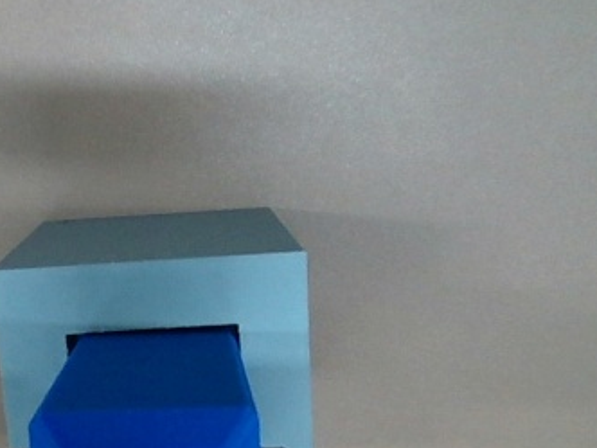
Between point column 38, row 263 and point column 504, row 339, the greater distance from the camera belongs to point column 504, row 339.
The range from the camera to point column 74, row 2 is 25.1 cm.
Along the camera's viewing axis, point column 452, row 134 is 28.4 cm out.
The vector from point column 416, row 153 to point column 234, row 195 has a length of 7.4 cm.
